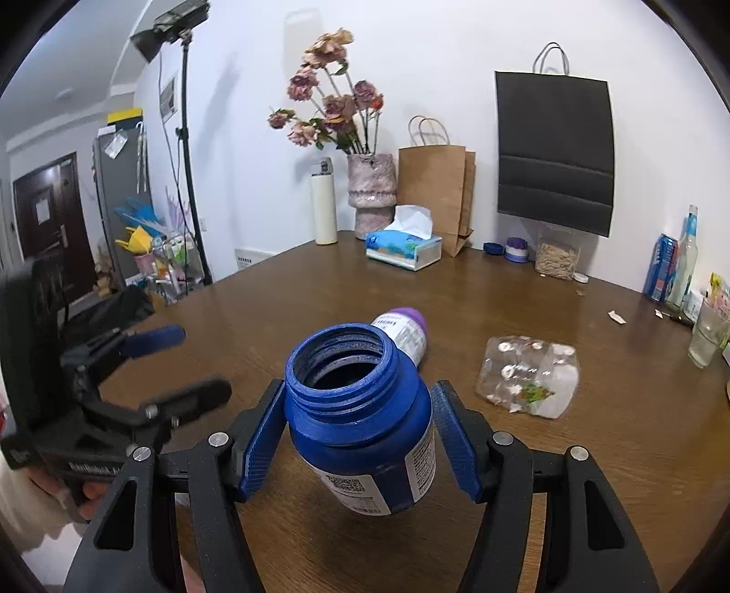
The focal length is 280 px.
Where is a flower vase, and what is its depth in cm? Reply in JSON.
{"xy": [371, 174], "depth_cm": 65.4}
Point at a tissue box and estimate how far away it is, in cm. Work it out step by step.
Pixel: (396, 247)
Edge pixels: (365, 245), (441, 255)
Size in pixels = √((441 - 365)² + (255 - 245)²) = 77 px
Real size ≈ 16.7 cm
Depth = focal length · real size / size in pixels = 280 · 16.7 / 77 = 60.7 cm
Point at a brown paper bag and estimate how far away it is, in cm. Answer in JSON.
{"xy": [434, 174], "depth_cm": 60.1}
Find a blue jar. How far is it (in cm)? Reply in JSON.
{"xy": [358, 400], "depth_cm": 8.6}
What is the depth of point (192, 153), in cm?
129.2
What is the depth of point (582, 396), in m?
0.23
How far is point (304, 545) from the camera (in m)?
0.14
